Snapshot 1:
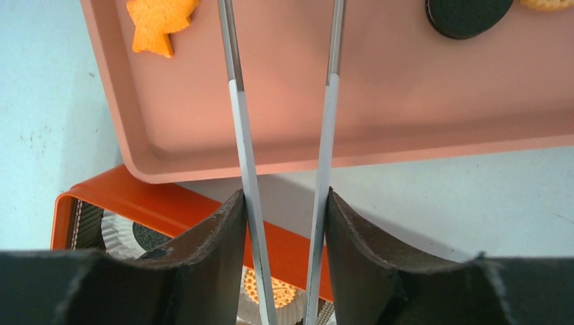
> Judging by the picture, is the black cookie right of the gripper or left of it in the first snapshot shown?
Right
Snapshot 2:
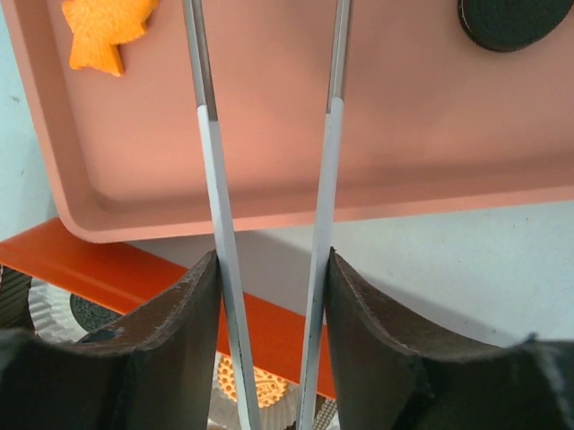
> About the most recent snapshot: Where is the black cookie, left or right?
Right
